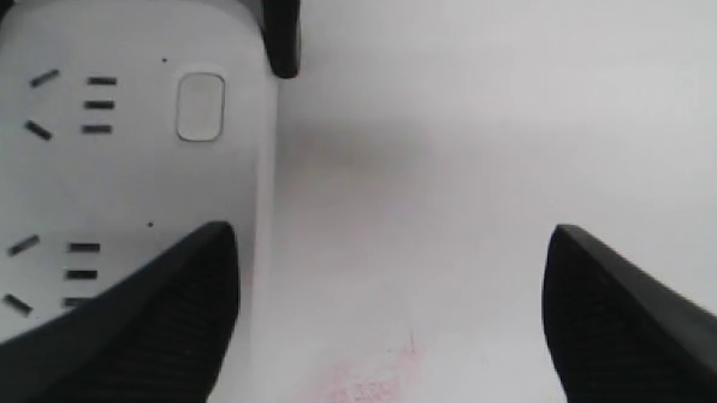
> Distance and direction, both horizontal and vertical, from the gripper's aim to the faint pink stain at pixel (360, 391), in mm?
Left 8 millimetres and down 56 millimetres.
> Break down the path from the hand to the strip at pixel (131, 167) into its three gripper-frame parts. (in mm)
Left 64 millimetres, up 13 millimetres and forward 35 millimetres.
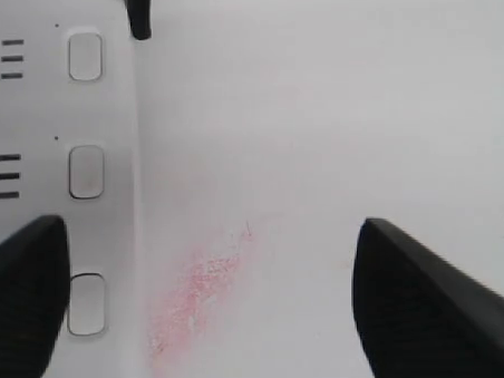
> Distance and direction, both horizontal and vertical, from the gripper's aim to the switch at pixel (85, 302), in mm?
Left 39 millimetres and down 38 millimetres.
